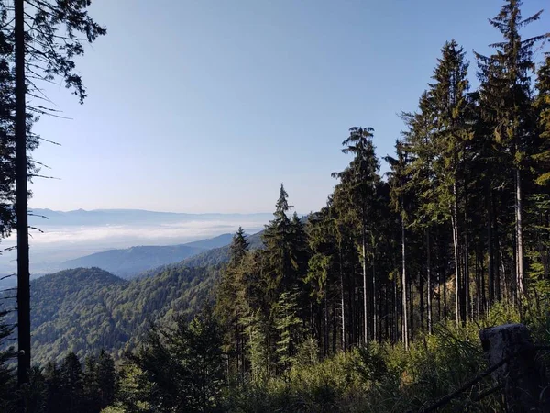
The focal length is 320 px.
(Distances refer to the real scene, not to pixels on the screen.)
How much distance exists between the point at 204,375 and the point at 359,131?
55.4 ft

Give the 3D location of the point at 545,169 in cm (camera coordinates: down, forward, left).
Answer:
(-193, 1683, -1412)

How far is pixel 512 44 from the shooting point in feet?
52.8

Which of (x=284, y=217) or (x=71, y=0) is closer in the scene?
(x=71, y=0)

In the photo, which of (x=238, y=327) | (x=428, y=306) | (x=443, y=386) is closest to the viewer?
(x=443, y=386)

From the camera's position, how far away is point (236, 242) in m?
38.5

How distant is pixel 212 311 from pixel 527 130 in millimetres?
19913

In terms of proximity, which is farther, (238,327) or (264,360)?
(238,327)

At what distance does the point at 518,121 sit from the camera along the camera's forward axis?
1641cm

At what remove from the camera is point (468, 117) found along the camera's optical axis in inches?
691

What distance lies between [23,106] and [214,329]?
26.0 ft

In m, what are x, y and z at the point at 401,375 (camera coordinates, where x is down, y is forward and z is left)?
(3.34, 6.38, -2.51)

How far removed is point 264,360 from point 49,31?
27314mm

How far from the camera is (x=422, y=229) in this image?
24.0m

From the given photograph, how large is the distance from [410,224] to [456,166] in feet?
15.1

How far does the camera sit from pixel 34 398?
506 centimetres

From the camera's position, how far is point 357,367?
875 centimetres

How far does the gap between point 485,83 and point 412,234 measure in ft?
40.5

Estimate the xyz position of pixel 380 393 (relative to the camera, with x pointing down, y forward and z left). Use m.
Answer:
(2.46, 4.26, -1.40)

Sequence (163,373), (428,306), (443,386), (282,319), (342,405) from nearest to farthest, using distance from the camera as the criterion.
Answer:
(443,386)
(342,405)
(163,373)
(428,306)
(282,319)

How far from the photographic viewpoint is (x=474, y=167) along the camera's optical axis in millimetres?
18812

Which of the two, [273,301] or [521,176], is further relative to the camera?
[273,301]

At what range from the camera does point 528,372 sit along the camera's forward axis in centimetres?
202
